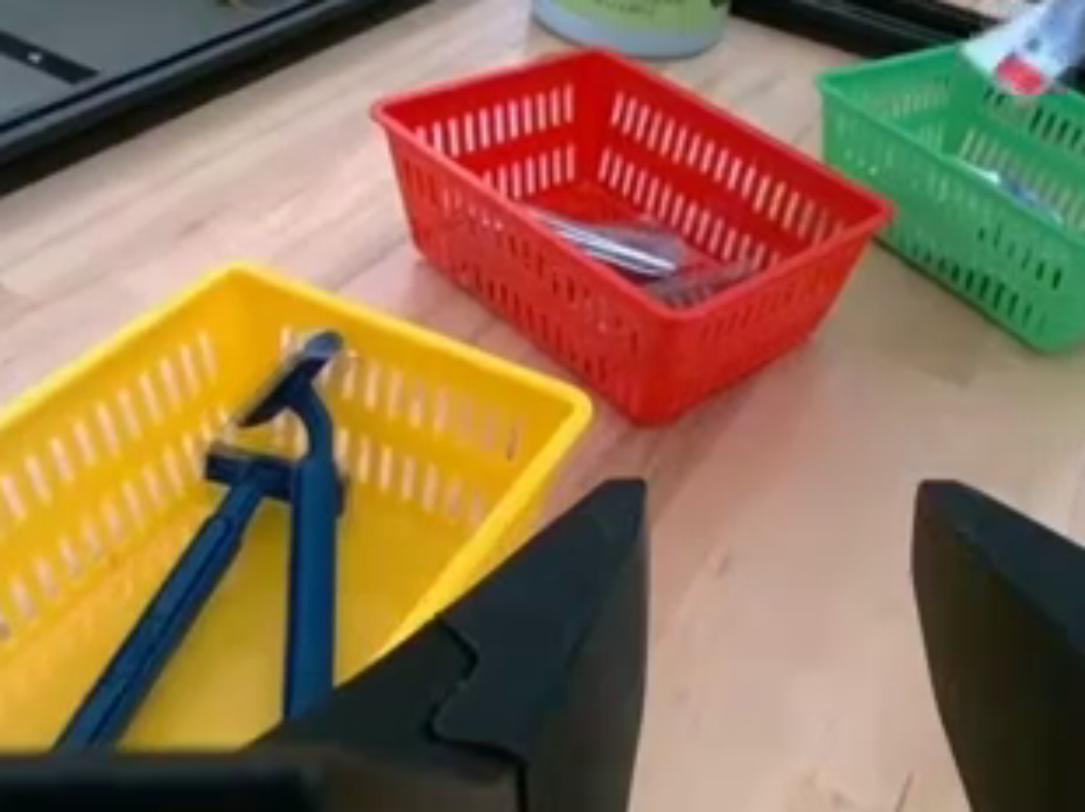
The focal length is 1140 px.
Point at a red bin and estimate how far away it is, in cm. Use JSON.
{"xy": [572, 138], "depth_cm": 46.1}
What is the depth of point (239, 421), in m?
0.304
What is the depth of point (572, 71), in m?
0.448
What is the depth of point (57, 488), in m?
0.265
